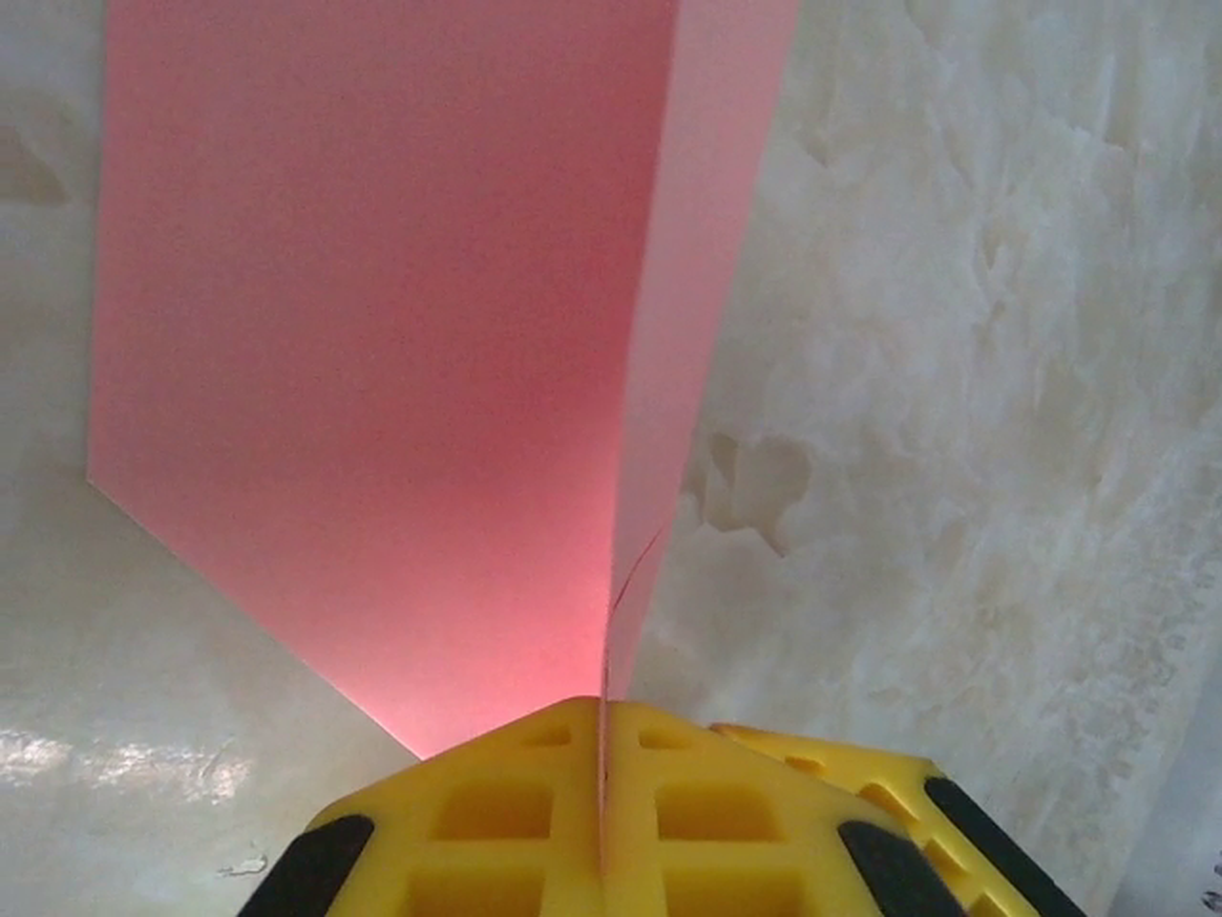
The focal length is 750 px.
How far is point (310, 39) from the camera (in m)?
0.10
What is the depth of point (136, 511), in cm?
10.2
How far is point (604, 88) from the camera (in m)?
0.13
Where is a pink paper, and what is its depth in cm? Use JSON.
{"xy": [396, 249], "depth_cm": 11.2}
